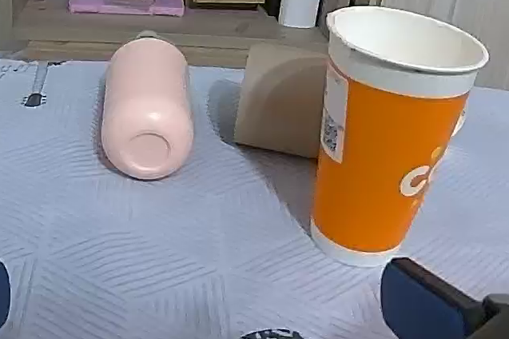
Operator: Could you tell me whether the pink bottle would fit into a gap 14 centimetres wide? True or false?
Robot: true
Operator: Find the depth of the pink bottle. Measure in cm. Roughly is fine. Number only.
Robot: 37
